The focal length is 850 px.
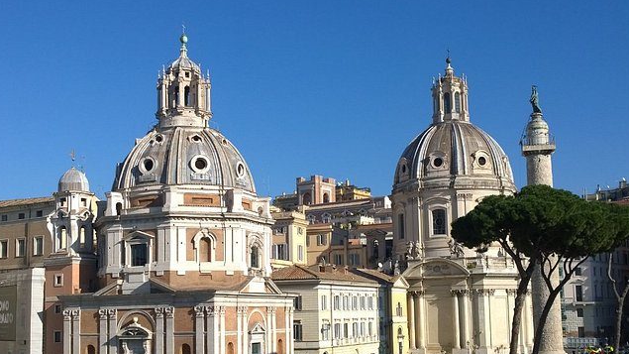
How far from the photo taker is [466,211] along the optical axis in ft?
262

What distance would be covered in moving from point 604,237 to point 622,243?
698 cm

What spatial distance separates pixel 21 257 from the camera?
67854mm

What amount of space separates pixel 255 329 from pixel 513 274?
30.5m

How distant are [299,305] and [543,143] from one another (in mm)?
21716

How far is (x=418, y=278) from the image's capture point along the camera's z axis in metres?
78.9

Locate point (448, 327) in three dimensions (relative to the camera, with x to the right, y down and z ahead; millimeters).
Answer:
(12327, 13880, 77649)

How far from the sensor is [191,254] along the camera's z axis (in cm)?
5814

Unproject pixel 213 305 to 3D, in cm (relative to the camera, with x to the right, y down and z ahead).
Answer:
(-634, 808, 5297)

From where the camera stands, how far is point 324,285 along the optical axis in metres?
64.3

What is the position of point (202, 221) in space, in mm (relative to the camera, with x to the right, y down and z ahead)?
(-7693, 3084, 58447)

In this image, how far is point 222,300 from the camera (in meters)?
53.6

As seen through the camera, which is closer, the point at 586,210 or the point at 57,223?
the point at 586,210

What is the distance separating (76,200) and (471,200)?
36.6 m

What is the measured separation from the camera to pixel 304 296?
63.8 meters

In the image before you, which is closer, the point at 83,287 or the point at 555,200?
the point at 555,200

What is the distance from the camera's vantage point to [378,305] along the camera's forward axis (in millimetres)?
74578

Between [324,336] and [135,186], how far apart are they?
59.0 feet

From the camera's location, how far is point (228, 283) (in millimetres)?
57104

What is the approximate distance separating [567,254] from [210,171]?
25.7 metres
